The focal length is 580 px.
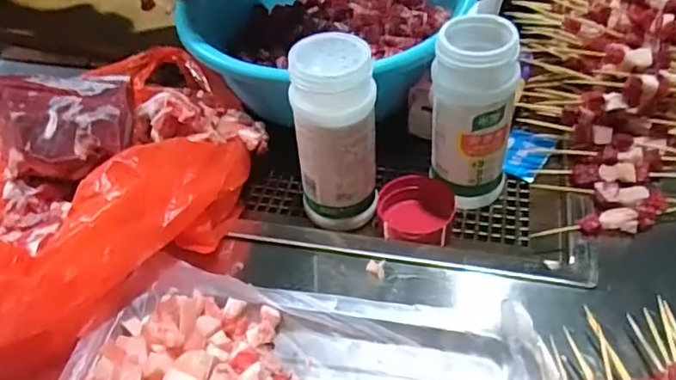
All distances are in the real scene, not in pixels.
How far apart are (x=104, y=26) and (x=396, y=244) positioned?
487 mm

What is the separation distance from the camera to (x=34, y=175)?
0.513 meters

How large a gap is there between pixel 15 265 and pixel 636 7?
1.682 ft

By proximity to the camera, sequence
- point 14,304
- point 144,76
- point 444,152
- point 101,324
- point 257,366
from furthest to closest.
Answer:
point 144,76 → point 444,152 → point 101,324 → point 257,366 → point 14,304

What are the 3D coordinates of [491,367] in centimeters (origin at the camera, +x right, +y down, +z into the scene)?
(10.0, 11.6, 37.6)

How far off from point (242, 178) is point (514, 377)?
0.856 feet

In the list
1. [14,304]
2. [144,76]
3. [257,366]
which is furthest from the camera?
[144,76]

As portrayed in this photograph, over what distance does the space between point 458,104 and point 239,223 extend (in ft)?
0.674

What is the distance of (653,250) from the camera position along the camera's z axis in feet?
1.464

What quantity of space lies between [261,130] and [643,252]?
336mm

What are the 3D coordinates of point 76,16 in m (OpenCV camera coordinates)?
(-0.323, -0.215, 0.713)

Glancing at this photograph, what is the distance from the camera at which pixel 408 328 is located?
0.397m

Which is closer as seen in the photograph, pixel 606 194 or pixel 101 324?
pixel 101 324

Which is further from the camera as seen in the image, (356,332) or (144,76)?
(144,76)

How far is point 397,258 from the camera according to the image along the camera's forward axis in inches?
17.76

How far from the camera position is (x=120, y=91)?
0.532 meters

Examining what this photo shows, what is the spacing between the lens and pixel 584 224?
450 mm

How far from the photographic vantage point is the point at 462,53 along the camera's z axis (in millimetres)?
413

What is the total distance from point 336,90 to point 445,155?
117 millimetres

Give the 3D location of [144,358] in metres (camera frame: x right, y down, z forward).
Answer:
(-0.122, 0.107, 0.363)

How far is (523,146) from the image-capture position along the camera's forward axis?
549 mm

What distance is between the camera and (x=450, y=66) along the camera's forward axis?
41.7 centimetres

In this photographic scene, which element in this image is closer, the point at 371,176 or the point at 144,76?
the point at 371,176
